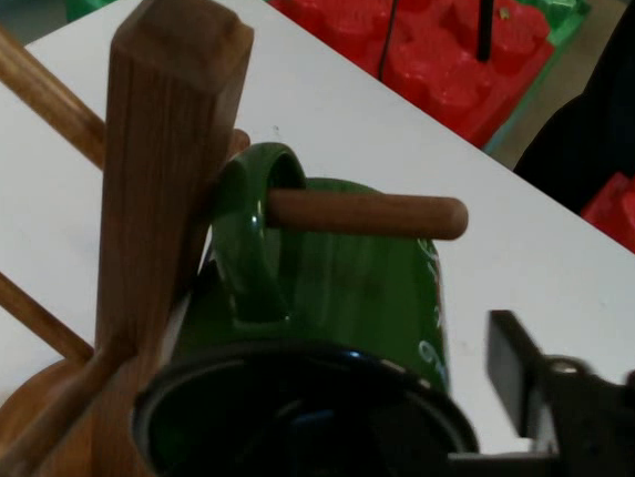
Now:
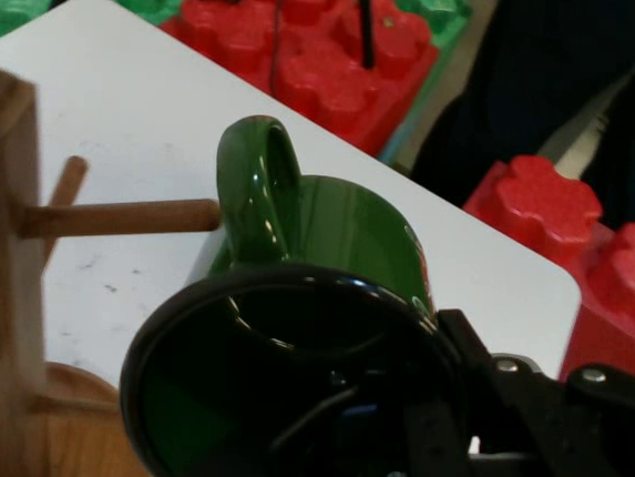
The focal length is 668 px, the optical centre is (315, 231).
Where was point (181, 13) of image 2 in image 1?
out of view
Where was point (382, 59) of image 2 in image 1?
[497, 52]
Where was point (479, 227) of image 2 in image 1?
[606, 243]
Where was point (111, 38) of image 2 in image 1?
hidden
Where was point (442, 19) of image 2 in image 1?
[560, 14]
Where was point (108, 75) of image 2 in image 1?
hidden
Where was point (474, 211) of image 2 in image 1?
[594, 222]
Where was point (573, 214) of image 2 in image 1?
out of view
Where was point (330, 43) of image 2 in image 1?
[442, 32]
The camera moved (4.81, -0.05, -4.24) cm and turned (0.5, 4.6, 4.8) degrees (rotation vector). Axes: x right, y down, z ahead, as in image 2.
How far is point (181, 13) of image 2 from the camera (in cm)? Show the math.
Same point in image 1: out of view, so can't triangulate
Depth ≈ 83.4 cm
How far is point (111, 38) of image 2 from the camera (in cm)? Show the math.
Same point in image 1: hidden, so can't triangulate
Depth ≈ 68.2 cm
